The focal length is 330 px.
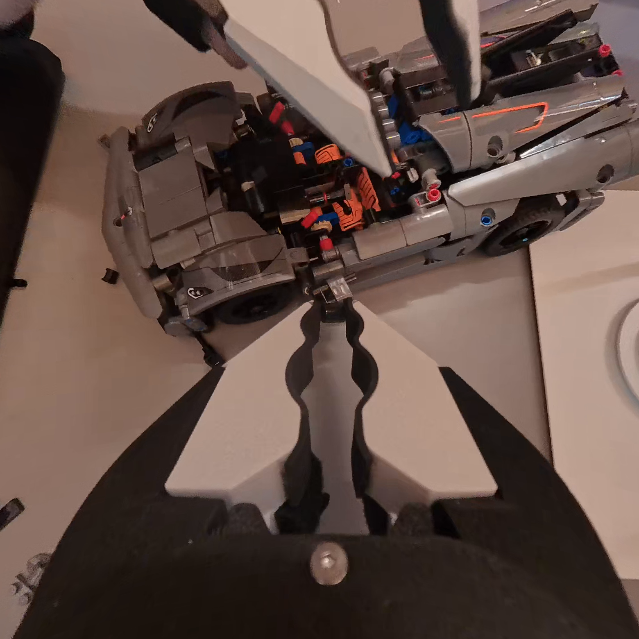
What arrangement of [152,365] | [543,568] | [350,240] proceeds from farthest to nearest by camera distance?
[152,365] → [350,240] → [543,568]

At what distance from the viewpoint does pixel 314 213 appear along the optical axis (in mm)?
164

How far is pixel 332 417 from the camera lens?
0.187m

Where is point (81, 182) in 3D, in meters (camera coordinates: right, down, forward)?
(-0.159, -0.091, 0.234)

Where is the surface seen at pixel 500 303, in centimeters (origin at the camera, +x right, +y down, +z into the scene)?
(11.3, -0.9, 20.2)

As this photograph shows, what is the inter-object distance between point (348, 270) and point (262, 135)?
9.1 cm

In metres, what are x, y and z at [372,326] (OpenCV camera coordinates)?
(0.019, 0.003, 0.112)

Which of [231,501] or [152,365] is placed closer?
[231,501]

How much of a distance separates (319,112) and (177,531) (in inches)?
4.62

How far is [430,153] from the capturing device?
0.541ft

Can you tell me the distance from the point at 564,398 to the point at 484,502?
16.4 cm

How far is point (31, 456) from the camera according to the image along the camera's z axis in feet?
0.613

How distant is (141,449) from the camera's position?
0.071 m

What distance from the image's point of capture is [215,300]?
0.159 metres

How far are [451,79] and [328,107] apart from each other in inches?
1.93

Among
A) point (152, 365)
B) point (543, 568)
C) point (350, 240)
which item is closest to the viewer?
point (543, 568)

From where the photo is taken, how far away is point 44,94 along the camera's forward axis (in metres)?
0.241

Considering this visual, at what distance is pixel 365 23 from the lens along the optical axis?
26.5cm

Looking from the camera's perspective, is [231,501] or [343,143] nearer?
[231,501]

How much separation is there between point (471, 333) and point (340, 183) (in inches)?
4.57

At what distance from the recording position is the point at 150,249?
0.167m

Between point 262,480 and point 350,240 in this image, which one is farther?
point 350,240

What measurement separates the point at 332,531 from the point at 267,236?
0.157 meters
